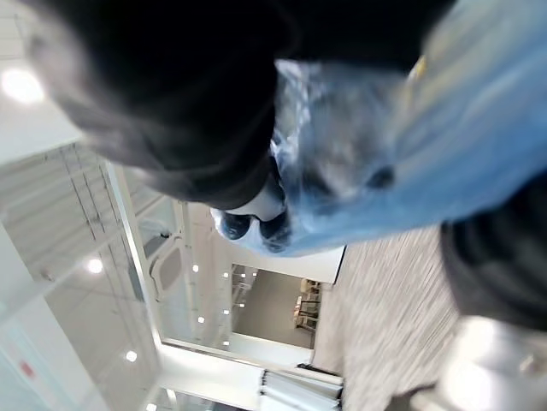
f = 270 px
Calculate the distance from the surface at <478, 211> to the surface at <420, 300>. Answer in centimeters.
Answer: ~176.0 centimeters.
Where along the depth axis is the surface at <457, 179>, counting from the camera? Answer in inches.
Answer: ~3.0 inches.
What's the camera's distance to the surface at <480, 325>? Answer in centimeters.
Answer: ~20.1 centimeters.
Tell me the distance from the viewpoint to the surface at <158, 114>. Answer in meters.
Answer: ~0.050 meters.
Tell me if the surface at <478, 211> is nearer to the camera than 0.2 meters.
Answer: Yes.
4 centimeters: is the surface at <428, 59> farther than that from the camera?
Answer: Yes.
